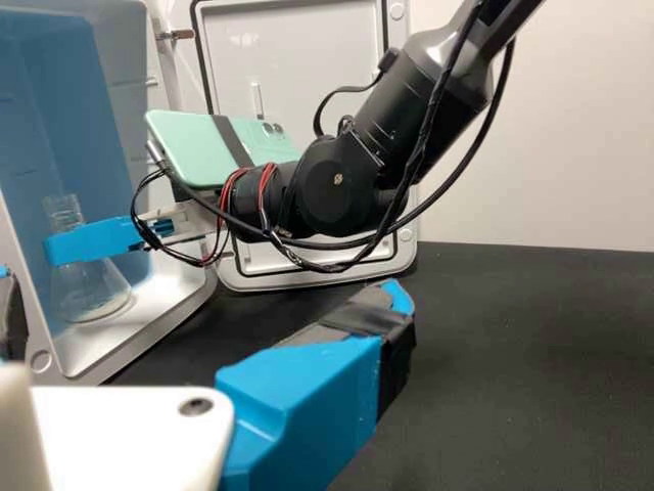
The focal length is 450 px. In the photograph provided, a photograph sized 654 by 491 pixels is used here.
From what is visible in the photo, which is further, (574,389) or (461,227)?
(461,227)

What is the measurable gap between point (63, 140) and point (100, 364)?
300 mm

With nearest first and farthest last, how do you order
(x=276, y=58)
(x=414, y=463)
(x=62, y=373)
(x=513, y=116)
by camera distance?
(x=414, y=463) → (x=62, y=373) → (x=276, y=58) → (x=513, y=116)

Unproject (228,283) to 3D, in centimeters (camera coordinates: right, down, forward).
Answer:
(-12.5, 4.8, 59.5)

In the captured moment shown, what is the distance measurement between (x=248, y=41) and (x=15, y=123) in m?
0.294

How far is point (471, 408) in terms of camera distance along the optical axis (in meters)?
0.365

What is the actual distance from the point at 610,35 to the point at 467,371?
457mm

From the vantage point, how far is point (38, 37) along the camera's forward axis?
1.756 feet

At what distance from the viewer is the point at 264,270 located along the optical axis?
23.33 inches

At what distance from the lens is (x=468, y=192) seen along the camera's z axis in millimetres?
686

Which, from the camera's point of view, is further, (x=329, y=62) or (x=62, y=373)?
(x=329, y=62)

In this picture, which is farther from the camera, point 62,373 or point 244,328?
point 244,328

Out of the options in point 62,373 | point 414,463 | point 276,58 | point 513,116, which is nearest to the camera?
point 414,463

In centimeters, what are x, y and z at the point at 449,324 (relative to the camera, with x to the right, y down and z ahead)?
(13.3, 8.3, 48.8)

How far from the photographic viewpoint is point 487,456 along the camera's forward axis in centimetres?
32.0

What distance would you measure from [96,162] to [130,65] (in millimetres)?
131

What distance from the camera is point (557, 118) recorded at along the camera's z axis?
24.18 inches

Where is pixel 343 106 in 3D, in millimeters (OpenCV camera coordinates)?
(22, -164, 535)

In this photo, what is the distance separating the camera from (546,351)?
427mm

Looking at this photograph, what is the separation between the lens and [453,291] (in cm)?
56.1

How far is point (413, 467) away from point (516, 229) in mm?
463

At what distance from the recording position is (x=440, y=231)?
2.362 ft

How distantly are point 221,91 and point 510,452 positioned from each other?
17.64 inches
